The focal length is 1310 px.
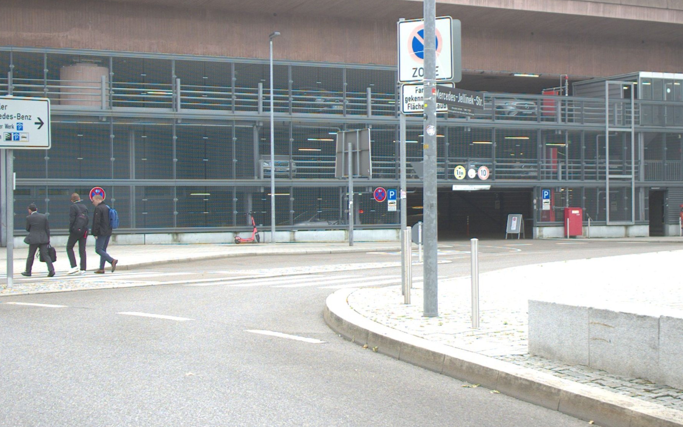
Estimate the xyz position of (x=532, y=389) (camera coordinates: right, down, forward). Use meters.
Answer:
(1.46, 1.34, 10.06)

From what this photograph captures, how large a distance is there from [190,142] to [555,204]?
17789 millimetres

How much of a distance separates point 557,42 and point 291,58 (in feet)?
48.8

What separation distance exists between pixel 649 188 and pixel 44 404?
179 ft

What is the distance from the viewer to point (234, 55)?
56588 millimetres

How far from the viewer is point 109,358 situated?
41.2ft

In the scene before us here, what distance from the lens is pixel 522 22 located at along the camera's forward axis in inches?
2465

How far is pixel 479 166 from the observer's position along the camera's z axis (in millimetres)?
56918

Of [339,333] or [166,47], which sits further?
[166,47]

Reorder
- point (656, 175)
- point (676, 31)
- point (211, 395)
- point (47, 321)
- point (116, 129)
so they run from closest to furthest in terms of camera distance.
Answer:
point (211, 395), point (47, 321), point (116, 129), point (656, 175), point (676, 31)

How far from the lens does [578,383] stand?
10.2 meters

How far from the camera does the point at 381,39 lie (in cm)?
6028

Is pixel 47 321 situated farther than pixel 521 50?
No

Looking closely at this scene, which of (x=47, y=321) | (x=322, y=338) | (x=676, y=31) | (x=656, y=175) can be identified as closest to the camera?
(x=322, y=338)

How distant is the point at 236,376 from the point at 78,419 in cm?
246

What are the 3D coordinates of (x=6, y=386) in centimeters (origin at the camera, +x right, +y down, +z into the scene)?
(-272, 139, 1063)

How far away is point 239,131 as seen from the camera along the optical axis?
54.4 m

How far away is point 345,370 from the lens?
11.8 meters

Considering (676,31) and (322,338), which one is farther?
(676,31)

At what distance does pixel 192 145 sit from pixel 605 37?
2610cm

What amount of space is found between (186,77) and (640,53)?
23.6m

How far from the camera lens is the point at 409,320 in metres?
14.6

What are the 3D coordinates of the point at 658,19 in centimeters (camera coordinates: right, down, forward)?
(1525, -929, 6306)
